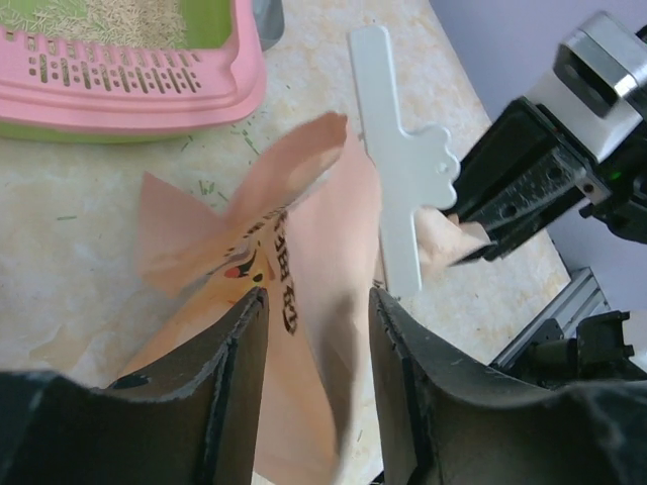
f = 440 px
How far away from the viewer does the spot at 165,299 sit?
Around 38 centimeters.
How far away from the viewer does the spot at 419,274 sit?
Around 25 centimeters.
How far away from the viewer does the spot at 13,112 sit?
Around 28 centimeters.
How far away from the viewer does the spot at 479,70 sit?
Around 89 centimeters.
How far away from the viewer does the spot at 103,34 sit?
Around 42 centimeters.
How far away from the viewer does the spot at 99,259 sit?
Around 36 centimeters.
